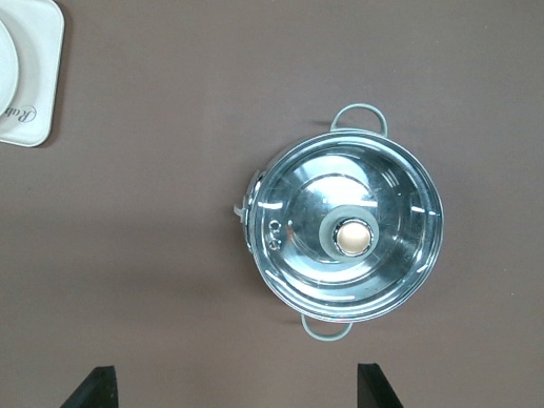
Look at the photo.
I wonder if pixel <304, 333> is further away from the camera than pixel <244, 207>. yes
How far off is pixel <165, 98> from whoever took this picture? approx. 622 mm
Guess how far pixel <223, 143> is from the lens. approx. 628 mm
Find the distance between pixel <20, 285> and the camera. approx. 647 mm
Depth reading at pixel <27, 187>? approx. 633 mm
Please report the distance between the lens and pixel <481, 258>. approx. 643 mm
